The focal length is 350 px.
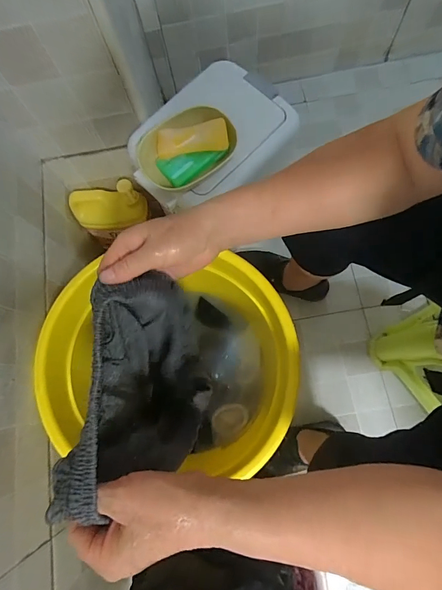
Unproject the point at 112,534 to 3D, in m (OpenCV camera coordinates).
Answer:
(-0.078, 0.171, 0.248)

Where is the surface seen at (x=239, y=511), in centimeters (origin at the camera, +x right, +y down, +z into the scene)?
(1.3, 15.4, 24.5)

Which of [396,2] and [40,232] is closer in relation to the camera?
[40,232]

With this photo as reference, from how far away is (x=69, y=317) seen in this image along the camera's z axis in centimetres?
52.6

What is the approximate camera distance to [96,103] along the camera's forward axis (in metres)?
0.526

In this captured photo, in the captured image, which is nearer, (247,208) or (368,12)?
(247,208)

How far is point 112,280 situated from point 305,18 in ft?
3.030

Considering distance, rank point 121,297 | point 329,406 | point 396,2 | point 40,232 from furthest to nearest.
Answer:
point 396,2 → point 329,406 → point 40,232 → point 121,297

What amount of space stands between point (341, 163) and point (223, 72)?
376 mm

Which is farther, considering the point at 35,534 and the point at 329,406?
the point at 329,406

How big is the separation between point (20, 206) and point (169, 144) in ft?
0.829

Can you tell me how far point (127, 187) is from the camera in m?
0.680

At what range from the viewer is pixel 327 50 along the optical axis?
37.80 inches

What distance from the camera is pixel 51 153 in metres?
0.613

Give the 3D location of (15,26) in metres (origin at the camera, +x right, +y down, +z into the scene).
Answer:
(-0.249, -0.325, 0.418)

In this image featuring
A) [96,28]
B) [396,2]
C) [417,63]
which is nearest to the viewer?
[96,28]

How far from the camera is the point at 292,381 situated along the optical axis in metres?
0.476

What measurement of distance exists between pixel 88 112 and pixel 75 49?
9.2 centimetres

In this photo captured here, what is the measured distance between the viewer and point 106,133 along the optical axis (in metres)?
0.591

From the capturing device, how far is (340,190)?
0.330m

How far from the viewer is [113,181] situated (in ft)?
2.362

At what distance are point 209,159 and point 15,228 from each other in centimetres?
30.6

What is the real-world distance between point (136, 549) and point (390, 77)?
4.099ft
